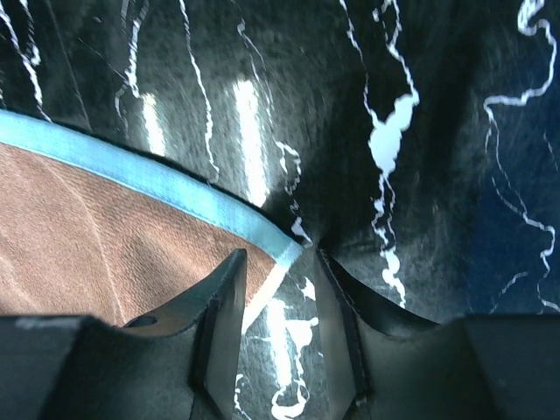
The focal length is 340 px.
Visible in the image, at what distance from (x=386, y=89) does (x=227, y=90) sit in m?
0.056

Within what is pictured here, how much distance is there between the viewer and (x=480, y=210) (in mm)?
124

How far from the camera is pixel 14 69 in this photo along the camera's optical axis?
14.5 cm

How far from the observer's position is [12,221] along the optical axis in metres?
0.184

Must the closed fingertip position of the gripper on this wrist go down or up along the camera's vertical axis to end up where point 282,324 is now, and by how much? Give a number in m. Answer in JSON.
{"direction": "down", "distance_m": 0.038}

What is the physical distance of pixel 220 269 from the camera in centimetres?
11.9

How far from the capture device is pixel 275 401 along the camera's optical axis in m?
0.212

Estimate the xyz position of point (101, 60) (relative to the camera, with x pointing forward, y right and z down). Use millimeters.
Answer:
(133, -71, -60)

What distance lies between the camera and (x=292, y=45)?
11.4cm

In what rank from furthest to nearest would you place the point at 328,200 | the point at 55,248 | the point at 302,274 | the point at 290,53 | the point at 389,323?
the point at 55,248 → the point at 302,274 → the point at 328,200 → the point at 290,53 → the point at 389,323

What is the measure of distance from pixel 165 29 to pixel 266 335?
0.150m

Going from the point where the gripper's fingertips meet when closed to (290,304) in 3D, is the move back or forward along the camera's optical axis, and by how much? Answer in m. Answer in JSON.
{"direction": "forward", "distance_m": 0.021}

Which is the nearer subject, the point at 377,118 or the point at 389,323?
the point at 389,323

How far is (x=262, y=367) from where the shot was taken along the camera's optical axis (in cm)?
19.9

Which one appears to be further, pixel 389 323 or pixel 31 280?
pixel 31 280

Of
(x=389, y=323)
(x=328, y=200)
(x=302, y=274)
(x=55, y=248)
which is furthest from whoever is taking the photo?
(x=55, y=248)

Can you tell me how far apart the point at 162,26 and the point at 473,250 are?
143 millimetres

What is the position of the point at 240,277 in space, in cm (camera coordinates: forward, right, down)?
(12.5, -1.6, 2.3)

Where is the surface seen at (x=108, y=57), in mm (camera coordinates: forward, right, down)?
(132, -68, -61)

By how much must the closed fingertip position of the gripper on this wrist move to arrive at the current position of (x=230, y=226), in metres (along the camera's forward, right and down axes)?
(0.003, -0.022, -0.014)

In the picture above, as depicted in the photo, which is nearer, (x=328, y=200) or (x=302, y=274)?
(x=328, y=200)

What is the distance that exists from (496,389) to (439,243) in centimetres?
11.3

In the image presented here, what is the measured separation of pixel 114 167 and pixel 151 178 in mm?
17

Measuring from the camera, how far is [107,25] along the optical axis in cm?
12.6

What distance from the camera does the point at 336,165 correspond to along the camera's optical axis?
13.0cm

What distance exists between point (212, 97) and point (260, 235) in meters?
0.061

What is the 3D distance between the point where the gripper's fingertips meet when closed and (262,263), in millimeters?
13
